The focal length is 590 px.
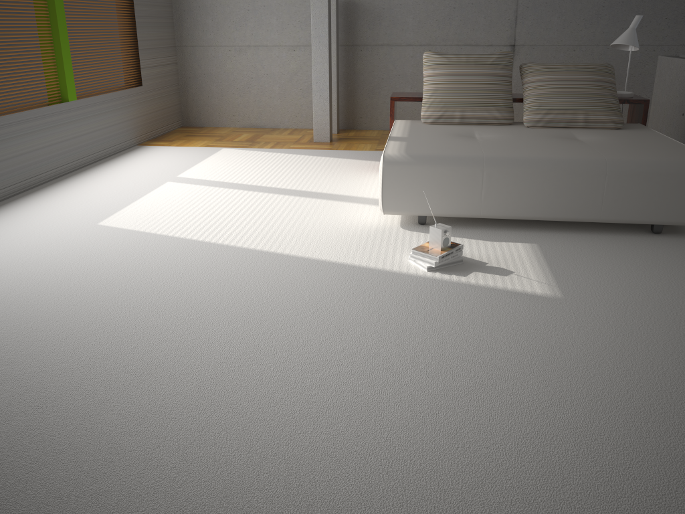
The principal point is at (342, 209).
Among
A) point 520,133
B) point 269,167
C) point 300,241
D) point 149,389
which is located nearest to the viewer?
point 149,389

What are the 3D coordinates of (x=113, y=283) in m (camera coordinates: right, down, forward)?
(-1.26, 0.41, 3.25)

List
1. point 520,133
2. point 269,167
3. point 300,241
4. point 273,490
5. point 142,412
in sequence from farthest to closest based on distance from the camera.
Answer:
point 269,167 > point 520,133 > point 300,241 > point 142,412 > point 273,490

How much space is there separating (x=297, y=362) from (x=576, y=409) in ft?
3.59

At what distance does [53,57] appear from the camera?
217 inches

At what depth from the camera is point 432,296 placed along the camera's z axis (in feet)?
10.1

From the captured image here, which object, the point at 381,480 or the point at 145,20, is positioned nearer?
the point at 381,480

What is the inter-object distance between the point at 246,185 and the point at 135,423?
327 centimetres

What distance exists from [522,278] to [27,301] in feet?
8.64

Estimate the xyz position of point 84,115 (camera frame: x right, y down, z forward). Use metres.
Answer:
(-2.58, -0.94, 5.92)

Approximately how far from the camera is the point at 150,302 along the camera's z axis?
9.95ft

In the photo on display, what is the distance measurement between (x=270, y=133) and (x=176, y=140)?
1200 mm

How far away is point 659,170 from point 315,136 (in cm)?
414

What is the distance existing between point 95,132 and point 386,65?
365 cm

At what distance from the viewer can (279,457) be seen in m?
1.94

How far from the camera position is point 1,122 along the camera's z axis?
476 centimetres

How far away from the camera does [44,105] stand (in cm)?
564

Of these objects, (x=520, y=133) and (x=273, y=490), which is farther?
(x=520, y=133)

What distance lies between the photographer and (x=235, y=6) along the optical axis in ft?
25.4

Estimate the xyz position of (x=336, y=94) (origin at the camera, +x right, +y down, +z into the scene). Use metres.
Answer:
(-0.07, -1.47, 7.53)

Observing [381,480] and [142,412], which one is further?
[142,412]

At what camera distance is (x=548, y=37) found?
7.31 meters

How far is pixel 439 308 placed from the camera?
9.65ft
